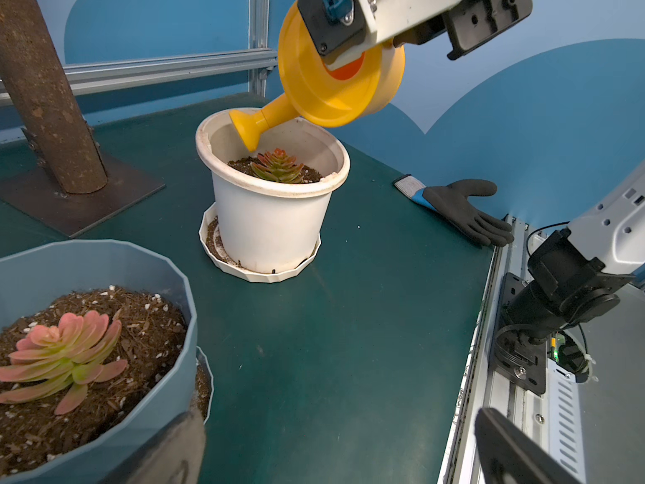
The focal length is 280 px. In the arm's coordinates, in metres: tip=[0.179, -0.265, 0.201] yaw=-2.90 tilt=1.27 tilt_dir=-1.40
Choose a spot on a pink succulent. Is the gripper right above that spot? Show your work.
Pink succulent: at (57, 355)
Going straight down, the gripper lands: below the picture
Offset right in the picture ≈ -0.151 m
Offset up in the picture ≈ 0.047 m
Picture right, in the arm's axes = (cos(yaw), sin(yaw)) = (cos(-2.90), sin(-2.90)) = (-0.971, -0.239)
Picture up, in the arm's axes = (-sin(yaw), cos(yaw)) = (0.239, -0.971)
Move = offset right × picture right + offset up × picture up = -0.151 × (-0.971, -0.239) + 0.047 × (0.239, -0.971) = (0.158, -0.010) m
New position = tip + move = (0.179, -0.265) + (0.158, -0.010) = (0.337, -0.275) m
Distance to move = √(0.158² + (-0.010)²) = 0.158 m
Lined up (within 0.02 m)? 0.158 ≥ 0.02, so no
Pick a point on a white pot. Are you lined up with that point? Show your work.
White pot: at (270, 226)
Going straight down, the gripper lands: below the picture
Offset right in the picture ≈ -0.052 m
Offset up in the picture ≈ 0.201 m
Picture right, in the arm's axes = (cos(yaw), sin(yaw)) = (cos(-2.90), sin(-2.90)) = (-0.971, -0.239)
Picture up, in the arm's axes = (-sin(yaw), cos(yaw)) = (0.239, -0.971)
Move = offset right × picture right + offset up × picture up = -0.052 × (-0.971, -0.239) + 0.201 × (0.239, -0.971) = (0.099, -0.183) m
New position = tip + move = (0.179, -0.265) + (0.099, -0.183) = (0.278, -0.448) m
Distance to move = √(0.099² + (-0.183)²) = 0.208 m
Lined up (within 0.02 m)? 0.208 ≥ 0.02, so no
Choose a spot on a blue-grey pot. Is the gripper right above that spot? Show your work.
Blue-grey pot: at (161, 313)
Going straight down, the gripper lands: below the picture
Offset right in the picture ≈ -0.116 m
Offset up in the picture ≈ 0.092 m
Picture right, in the arm's axes = (cos(yaw), sin(yaw)) = (cos(-2.90), sin(-2.90)) = (-0.971, -0.239)
Picture up, in the arm's axes = (-sin(yaw), cos(yaw)) = (0.239, -0.971)
Move = offset right × picture right + offset up × picture up = -0.116 × (-0.971, -0.239) + 0.092 × (0.239, -0.971) = (0.135, -0.062) m
New position = tip + move = (0.179, -0.265) + (0.135, -0.062) = (0.314, -0.327) m
Distance to move = √(0.135² + (-0.062)²) = 0.149 m
Lined up (within 0.02 m)? 0.149 ≥ 0.02, so no
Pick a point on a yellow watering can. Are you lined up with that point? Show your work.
Yellow watering can: at (334, 90)
Going straight down, the gripper lands: below the picture
Offset right in the picture ≈ -0.011 m
Offset up in the picture ≈ 0.234 m
Picture right, in the arm's axes = (cos(yaw), sin(yaw)) = (cos(-2.90), sin(-2.90)) = (-0.971, -0.239)
Picture up, in the arm's axes = (-sin(yaw), cos(yaw)) = (0.239, -0.971)
Move = offset right × picture right + offset up × picture up = -0.011 × (-0.971, -0.239) + 0.234 × (0.239, -0.971) = (0.067, -0.225) m
New position = tip + move = (0.179, -0.265) + (0.067, -0.225) = (0.246, -0.490) m
Distance to move = √(0.067² + (-0.225)²) = 0.235 m
Lined up (within 0.02 m)? 0.235 ≥ 0.02, so no
